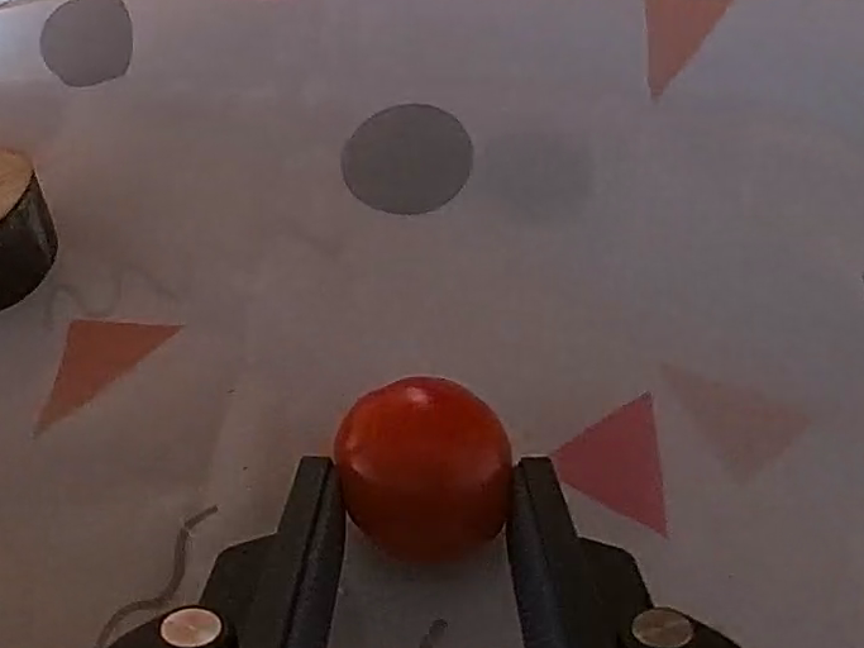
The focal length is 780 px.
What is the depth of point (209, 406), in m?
0.14
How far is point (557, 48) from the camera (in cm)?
18.9
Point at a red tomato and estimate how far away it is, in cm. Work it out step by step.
Location: (424, 463)
Edges: (405, 377), (448, 562)
Apparent span = √((448 - 405)² + (562 - 377)²) = 190 px
Actual span ≈ 2.9 cm
Depth = focal length · actual span / apparent span = 780 · 2.9 / 190 = 11.9 cm
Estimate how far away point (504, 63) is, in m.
0.19
